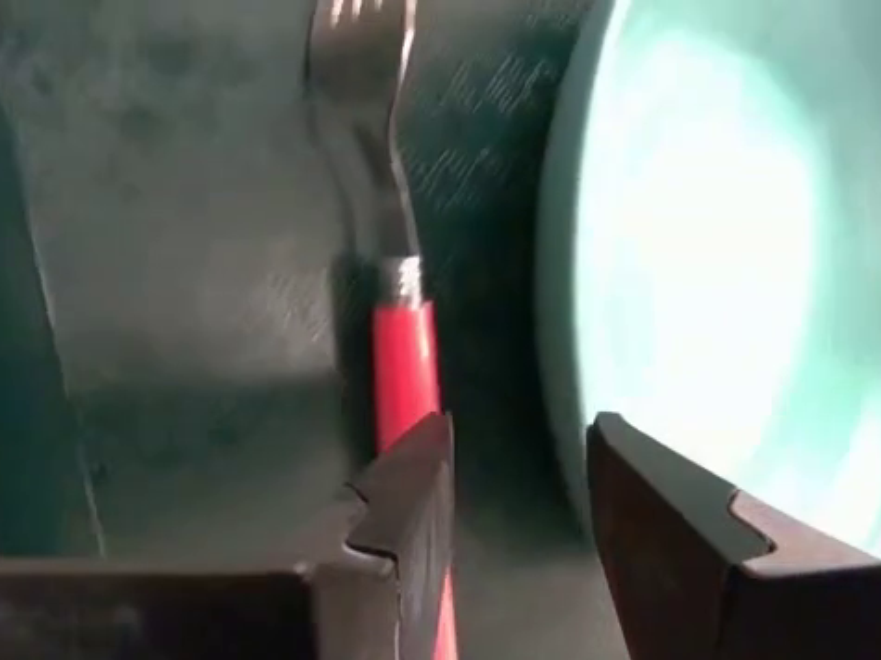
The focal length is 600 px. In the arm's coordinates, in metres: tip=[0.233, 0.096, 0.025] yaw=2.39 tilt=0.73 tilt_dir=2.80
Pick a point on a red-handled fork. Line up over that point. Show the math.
Red-handled fork: pixel (405, 362)
Going straight down, the gripper lands at: (411, 410)
Offset right in the image ≈ -0.008 m
Offset up in the image ≈ 0.013 m
Image right, in the arm's axes = (cos(yaw), sin(yaw)) = (cos(2.39), sin(2.39)) = (-0.731, 0.683)
Image up, in the arm's axes = (-sin(yaw), cos(yaw)) = (-0.683, -0.731)
Move = offset right × image right + offset up × image up = -0.008 × (-0.731, 0.683) + 0.013 × (-0.683, -0.731) = (-0.003, -0.015) m
Target = tip + move = (0.233, 0.096) + (-0.003, -0.015) = (0.230, 0.081) m
Length of the move = √((-0.003)² + (-0.015)²) = 0.015 m
Lined up before the move (within 0.02 m)? 0.015 < 0.02, so yes
